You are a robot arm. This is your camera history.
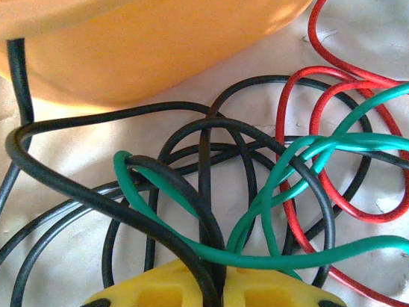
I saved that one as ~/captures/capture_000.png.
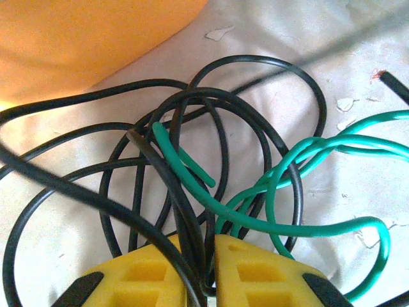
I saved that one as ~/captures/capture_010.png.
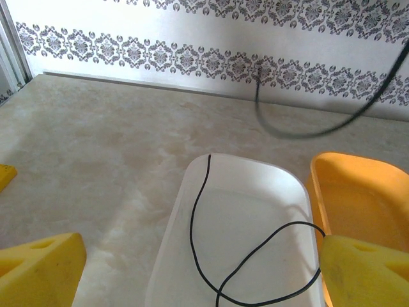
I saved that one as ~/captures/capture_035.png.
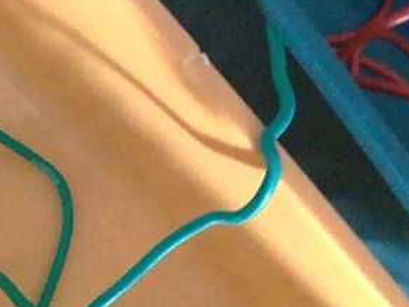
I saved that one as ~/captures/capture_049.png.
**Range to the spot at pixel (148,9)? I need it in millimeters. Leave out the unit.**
104

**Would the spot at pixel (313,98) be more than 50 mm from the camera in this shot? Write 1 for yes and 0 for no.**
1

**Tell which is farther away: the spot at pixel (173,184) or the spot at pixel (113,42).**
spot at pixel (173,184)

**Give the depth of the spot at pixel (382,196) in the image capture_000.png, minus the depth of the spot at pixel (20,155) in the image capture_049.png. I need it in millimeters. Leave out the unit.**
-41

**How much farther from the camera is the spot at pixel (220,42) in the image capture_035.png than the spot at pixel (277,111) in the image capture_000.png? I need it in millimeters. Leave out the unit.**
422

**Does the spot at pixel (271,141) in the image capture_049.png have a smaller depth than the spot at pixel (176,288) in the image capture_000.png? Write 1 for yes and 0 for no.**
0

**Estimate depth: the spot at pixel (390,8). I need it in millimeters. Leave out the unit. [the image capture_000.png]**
137

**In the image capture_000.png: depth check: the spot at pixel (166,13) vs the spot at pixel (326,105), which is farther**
spot at pixel (326,105)

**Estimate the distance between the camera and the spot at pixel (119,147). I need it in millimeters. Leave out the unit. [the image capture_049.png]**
150

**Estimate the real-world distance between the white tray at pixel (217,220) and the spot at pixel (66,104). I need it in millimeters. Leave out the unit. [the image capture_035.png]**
393

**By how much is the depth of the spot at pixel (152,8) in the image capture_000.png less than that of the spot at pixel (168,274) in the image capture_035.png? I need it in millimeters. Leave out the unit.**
210

